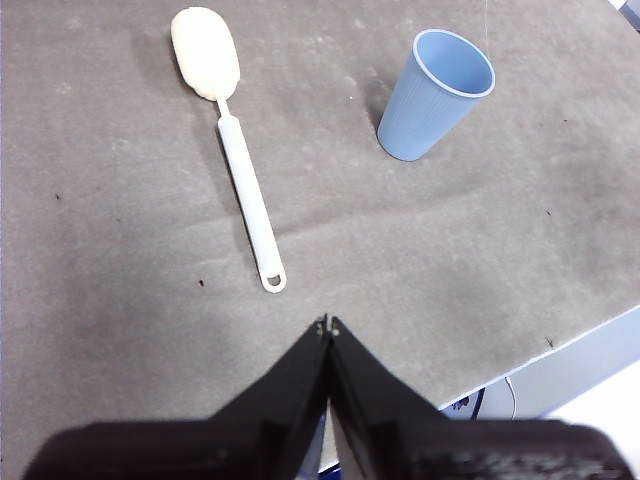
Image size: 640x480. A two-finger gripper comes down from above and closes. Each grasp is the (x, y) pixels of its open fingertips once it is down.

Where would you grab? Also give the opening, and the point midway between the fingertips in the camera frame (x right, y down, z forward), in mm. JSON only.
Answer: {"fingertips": [[398, 57], [479, 112]], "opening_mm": 90, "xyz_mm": [102, -143, 419]}

